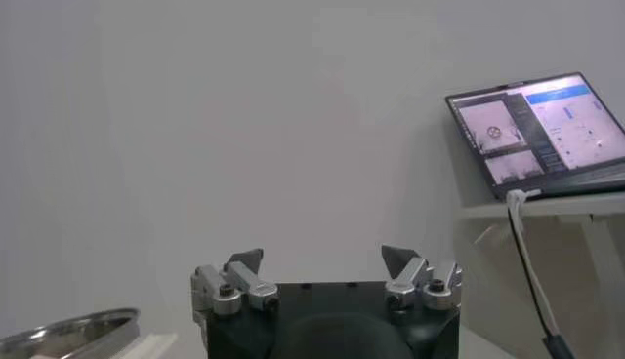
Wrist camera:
* **camera depth of the spot at 549,17 (centimeters):** 81
* **extra depth of the laptop seen at 539,127 over the steamer seen at 64,333 (centimeters):** 25
* **lens-to-spot at 526,116 distance (centimeters):** 70
